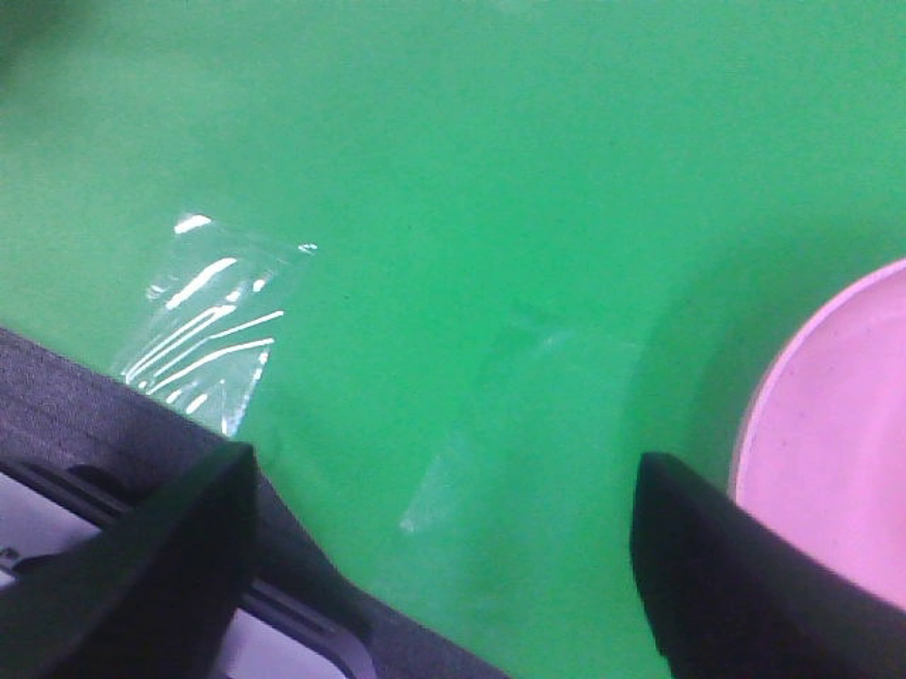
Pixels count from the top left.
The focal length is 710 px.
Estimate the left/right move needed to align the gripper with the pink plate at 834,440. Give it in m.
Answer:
0.150 m to the right
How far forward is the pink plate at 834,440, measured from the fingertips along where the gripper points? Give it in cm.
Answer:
13.7 cm
